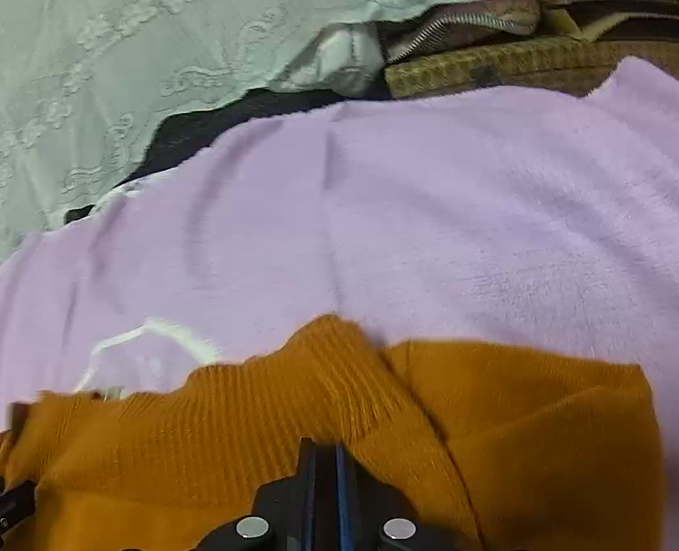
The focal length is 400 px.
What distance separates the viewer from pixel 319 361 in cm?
12.3

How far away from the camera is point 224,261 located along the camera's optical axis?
7.91 inches

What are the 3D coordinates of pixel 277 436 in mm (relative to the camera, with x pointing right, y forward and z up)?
(-20, 116, -50)

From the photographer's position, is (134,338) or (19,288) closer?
(134,338)

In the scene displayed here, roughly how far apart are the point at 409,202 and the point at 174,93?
37.4 cm

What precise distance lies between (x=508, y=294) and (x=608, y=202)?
0.177 ft

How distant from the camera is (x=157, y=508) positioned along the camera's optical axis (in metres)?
0.117

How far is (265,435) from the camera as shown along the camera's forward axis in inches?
4.63

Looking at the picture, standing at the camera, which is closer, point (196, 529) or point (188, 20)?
point (196, 529)

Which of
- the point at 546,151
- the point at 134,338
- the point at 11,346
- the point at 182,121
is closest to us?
the point at 546,151

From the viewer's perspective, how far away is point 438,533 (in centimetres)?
6.5

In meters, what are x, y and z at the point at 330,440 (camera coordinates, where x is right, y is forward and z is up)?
(-0.003, 0.109, -0.048)

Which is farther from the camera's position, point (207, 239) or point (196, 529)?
point (207, 239)

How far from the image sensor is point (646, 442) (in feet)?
0.243

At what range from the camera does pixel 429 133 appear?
0.187m

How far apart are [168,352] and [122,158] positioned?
0.392 meters

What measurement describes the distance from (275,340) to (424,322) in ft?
0.206

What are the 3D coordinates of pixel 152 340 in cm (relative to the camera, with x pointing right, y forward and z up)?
(-10.3, 20.0, -3.2)

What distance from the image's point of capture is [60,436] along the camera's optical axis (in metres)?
0.163

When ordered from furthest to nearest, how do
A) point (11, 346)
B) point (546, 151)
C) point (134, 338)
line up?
point (11, 346), point (134, 338), point (546, 151)

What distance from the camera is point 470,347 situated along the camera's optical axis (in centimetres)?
10.8

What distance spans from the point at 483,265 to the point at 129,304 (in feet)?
0.695

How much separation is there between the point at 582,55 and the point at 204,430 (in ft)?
1.353
